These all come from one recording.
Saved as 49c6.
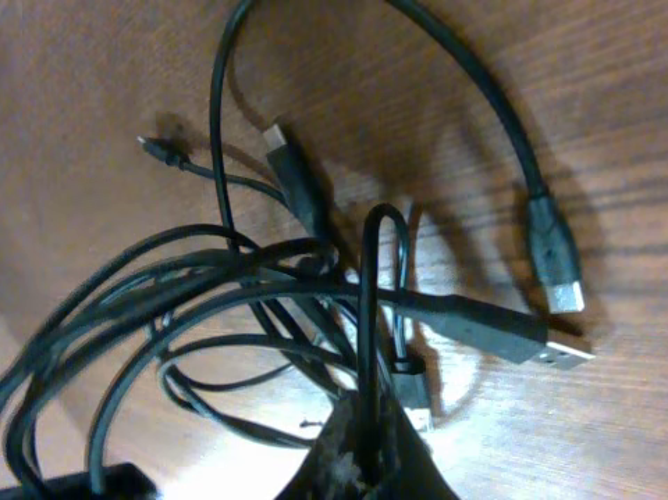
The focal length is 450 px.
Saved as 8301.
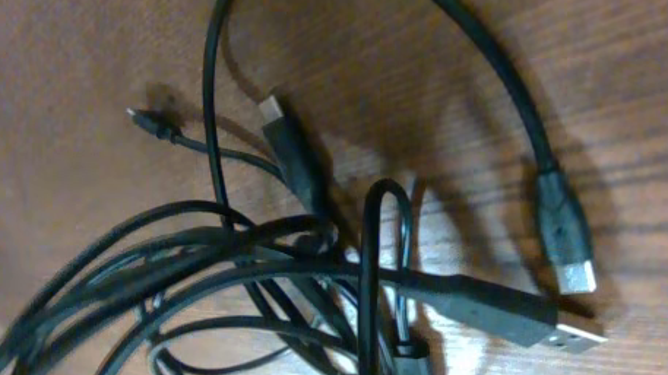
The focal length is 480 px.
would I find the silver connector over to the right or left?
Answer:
right
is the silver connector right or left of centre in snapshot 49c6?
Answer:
right
